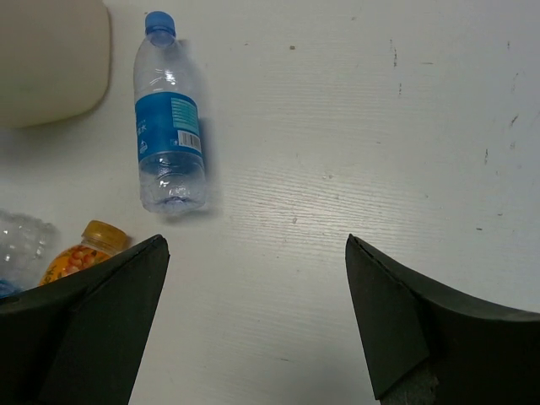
Someone directly in front of the camera, looking back at it, wants to face the bottle at (171, 166). Should they turn left or right?
Answer: Right.
Would a sideways shift to the camera's right take the gripper away from or toward the blue label at (167, 117)?
Answer: Away from.
Suppose the image is mirrored across its horizontal midline. Is the blue cap at (158, 20) then right or left of centre?
Answer: Left.
